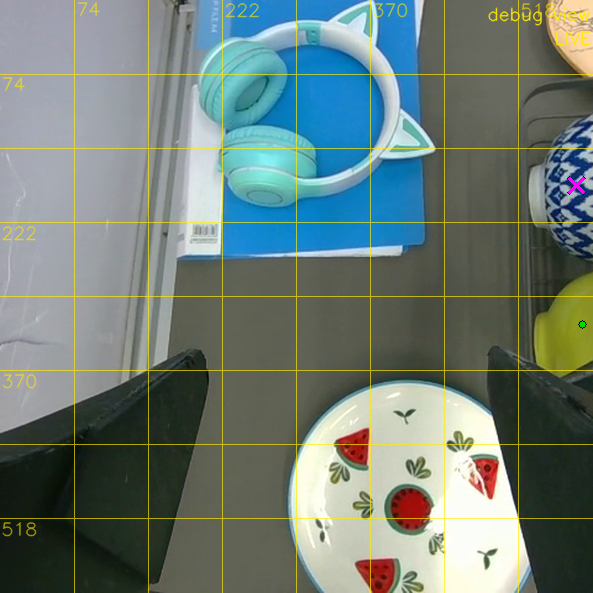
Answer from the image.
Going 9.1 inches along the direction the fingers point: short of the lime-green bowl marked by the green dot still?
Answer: no
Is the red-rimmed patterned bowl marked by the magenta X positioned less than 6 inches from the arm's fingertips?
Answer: no
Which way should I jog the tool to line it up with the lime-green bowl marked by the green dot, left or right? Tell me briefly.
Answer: Right, that's it.
